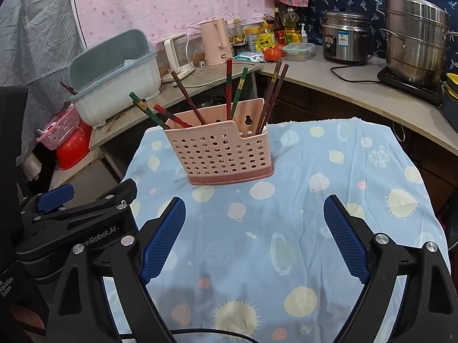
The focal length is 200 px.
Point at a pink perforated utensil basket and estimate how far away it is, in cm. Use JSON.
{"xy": [221, 152], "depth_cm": 35.0}
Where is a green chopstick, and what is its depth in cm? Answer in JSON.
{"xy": [136, 100], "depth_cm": 25.9}
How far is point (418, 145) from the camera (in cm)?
51.4
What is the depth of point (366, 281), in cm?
5.5
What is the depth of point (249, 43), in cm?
103.7
